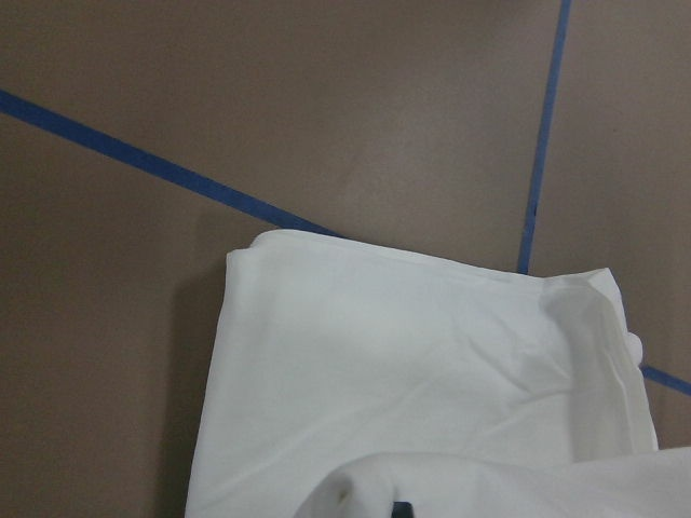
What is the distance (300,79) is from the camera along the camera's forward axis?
0.306m

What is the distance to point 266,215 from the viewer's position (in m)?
0.282

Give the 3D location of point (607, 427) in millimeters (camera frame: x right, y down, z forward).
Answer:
(182, 116, 349)

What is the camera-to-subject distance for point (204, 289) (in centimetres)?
26.1

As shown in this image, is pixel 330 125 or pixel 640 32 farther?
pixel 640 32

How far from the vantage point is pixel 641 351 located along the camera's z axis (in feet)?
1.261

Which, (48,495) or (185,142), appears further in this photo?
(185,142)

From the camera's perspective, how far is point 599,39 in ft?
1.418

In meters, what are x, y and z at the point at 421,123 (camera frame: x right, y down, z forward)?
(0.051, -0.094, 0.339)

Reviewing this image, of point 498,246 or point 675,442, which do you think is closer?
point 498,246

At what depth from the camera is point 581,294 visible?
0.354m

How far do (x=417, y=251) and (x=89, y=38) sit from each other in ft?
0.715

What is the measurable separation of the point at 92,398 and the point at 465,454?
0.213 meters

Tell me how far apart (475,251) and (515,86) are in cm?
13.9

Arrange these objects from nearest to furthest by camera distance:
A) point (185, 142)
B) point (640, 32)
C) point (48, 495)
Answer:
point (48, 495)
point (185, 142)
point (640, 32)

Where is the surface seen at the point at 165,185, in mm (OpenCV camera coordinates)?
(-94, -40, 262)

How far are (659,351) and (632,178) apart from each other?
5.65 inches

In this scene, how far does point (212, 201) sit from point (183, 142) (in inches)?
1.38

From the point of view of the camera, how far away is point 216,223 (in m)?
0.269

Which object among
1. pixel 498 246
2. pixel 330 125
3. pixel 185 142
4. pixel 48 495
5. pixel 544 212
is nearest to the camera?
pixel 48 495

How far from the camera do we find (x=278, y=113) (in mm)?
297

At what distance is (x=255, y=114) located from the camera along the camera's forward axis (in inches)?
11.43

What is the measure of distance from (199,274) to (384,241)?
4.52 inches
